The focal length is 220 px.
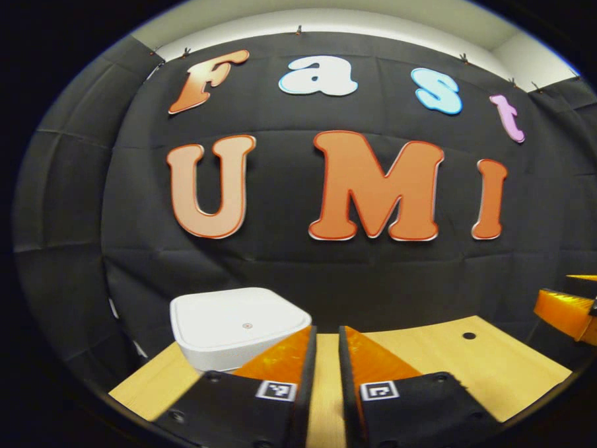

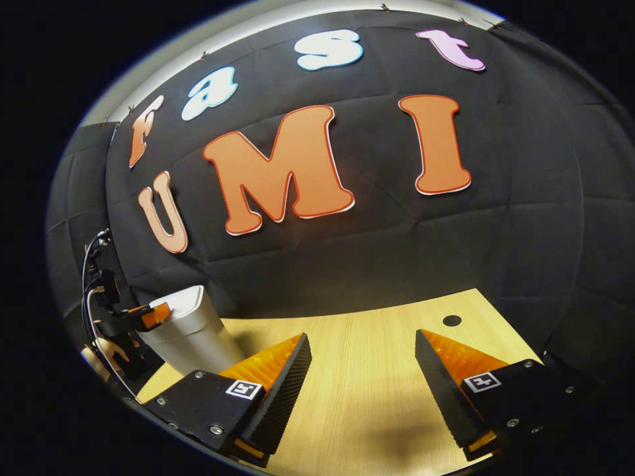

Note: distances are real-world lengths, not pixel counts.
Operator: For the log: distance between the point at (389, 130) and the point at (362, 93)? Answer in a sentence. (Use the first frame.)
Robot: My estimate is 0.170 meters.
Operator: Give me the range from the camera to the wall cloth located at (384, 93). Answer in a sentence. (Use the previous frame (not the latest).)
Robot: The camera is 0.502 meters from the wall cloth located at (384, 93).
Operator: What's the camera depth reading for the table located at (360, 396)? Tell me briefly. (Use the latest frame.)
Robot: About 0.354 meters from the camera.
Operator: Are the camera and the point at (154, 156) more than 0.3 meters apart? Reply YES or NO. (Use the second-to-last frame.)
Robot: YES
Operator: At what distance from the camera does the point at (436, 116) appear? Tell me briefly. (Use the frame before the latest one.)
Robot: About 0.482 meters.
